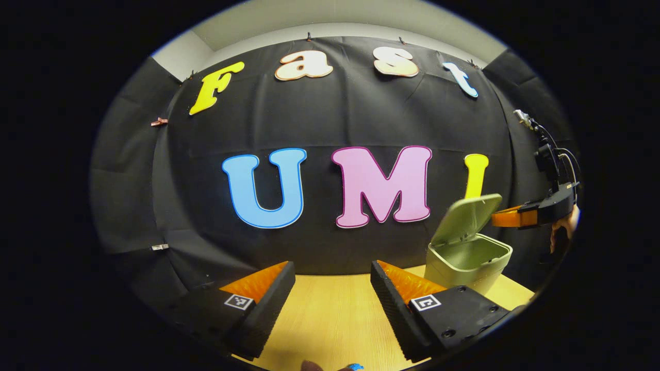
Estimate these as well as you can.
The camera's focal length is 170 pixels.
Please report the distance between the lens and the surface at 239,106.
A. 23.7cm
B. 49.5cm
B.

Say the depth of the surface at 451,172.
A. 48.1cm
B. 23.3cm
A.

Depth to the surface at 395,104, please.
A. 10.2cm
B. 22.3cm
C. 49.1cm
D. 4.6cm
C.

